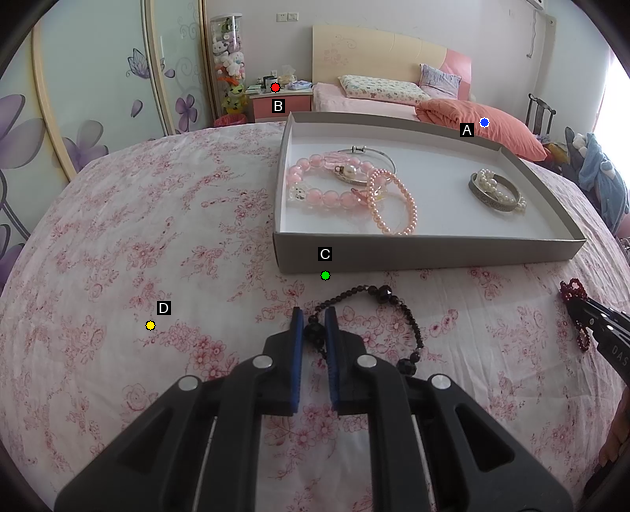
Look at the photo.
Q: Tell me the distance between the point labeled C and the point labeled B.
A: Going straight from the point labeled C to the point labeled B covers 1886 mm.
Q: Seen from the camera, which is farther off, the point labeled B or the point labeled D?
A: Between the point labeled B and the point labeled D, the greater distance from the camera belongs to the point labeled B.
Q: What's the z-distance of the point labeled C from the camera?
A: The range from the camera to the point labeled C is 146 mm.
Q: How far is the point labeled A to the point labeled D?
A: A straight line from the point labeled A to the point labeled D would be 1345 mm long.
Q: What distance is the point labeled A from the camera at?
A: Measured from the camera, the point labeled A is 812 mm away.
